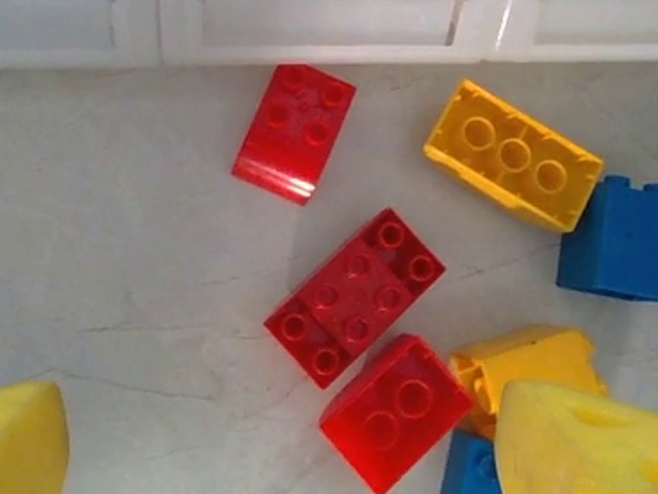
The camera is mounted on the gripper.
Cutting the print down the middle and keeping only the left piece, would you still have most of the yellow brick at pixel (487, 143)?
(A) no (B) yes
A
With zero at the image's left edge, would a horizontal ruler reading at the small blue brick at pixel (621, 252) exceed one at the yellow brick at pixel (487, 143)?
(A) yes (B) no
A
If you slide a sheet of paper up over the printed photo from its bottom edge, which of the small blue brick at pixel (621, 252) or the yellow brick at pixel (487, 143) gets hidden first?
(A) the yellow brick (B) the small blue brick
B
